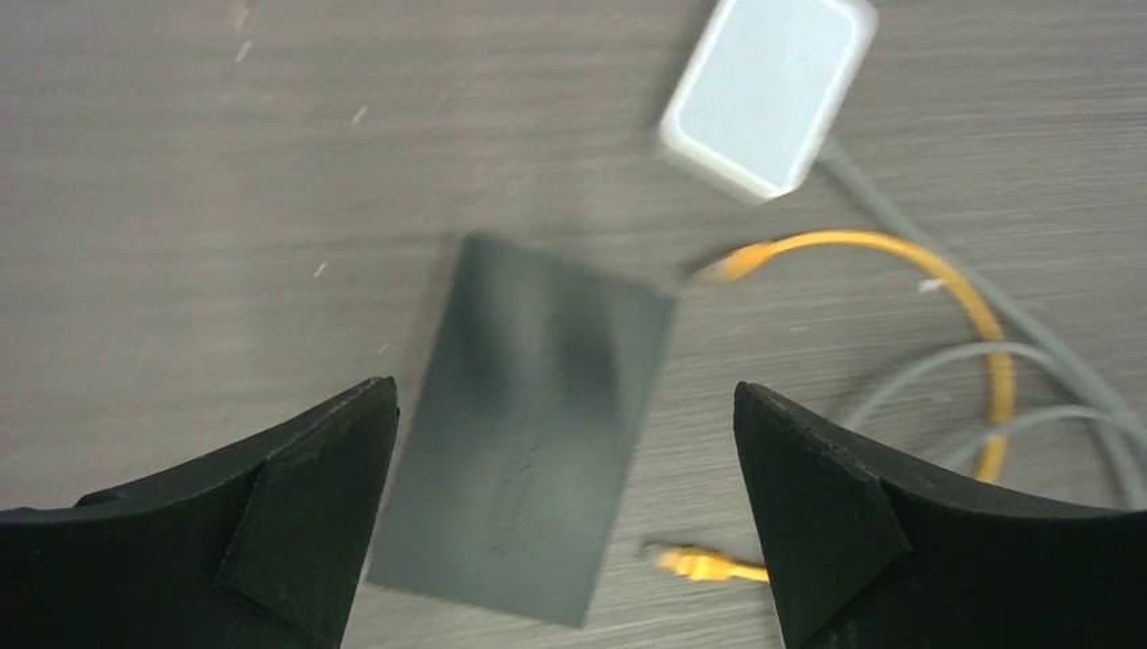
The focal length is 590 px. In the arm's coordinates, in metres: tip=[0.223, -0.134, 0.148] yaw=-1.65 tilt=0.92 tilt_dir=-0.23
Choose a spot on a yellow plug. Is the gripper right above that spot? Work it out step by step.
Yellow plug: pixel (690, 561)
Spot straight below the gripper: (519, 375)
Error right in the picture ≈ 0.086 m
Error up in the picture ≈ -0.094 m
Picture right, in the arm's axes = (cos(yaw), sin(yaw)) = (cos(-1.65), sin(-1.65)) = (-0.079, -0.997)
Picture up, in the arm's axes = (-sin(yaw), cos(yaw)) = (0.997, -0.079)
Move = error right * picture right + error up * picture up = 0.086 * (-0.079, -0.997) + (-0.094) * (0.997, -0.079) = (-0.101, -0.078) m
Target = tip + move = (0.223, -0.134) + (-0.101, -0.078) = (0.122, -0.212) m
Distance to move = sqrt((-0.101)^2 + (-0.078)^2) = 0.128 m
Lined up (within 0.02 m)? 0.128 >= 0.02, so no
